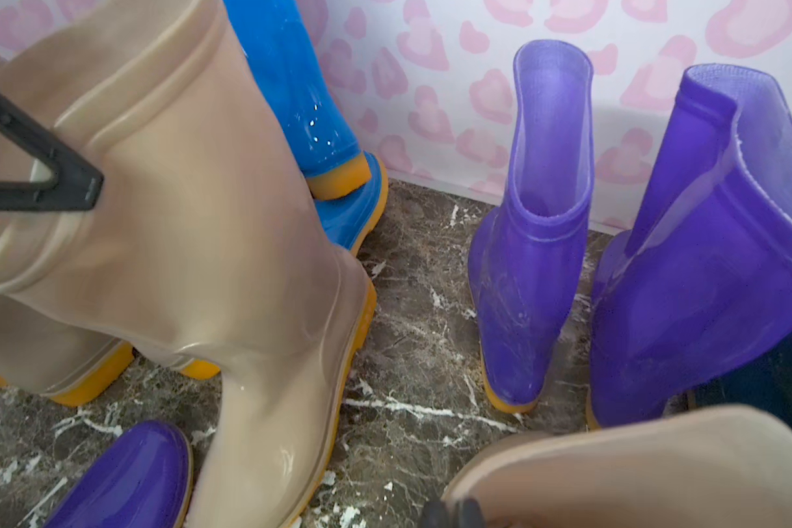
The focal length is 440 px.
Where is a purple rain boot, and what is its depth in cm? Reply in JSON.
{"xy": [525, 263], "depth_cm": 22.8}
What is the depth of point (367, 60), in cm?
57.9
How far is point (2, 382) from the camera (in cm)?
43.9
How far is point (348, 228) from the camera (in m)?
0.468
